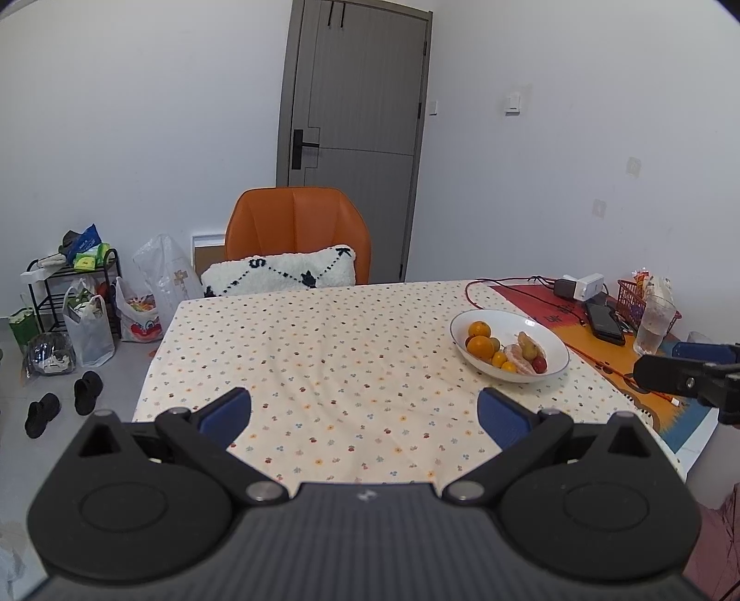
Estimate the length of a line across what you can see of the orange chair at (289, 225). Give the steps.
Physical size: about 45.4 cm
Edges: (230, 215), (371, 240)
Apparent size = sqrt((371 - 230)^2 + (240 - 215)^2) = 143 px
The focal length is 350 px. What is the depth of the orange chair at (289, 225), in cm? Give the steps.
Depth = focal length * physical size / apparent size = 350 * 45.4 / 143 = 111.1 cm
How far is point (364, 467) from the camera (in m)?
0.325
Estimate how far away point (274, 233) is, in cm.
105.2
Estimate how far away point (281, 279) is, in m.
0.957
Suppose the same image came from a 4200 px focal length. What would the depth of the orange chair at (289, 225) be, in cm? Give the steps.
Depth = focal length * physical size / apparent size = 4200 * 45.4 / 143 = 1333.4 cm
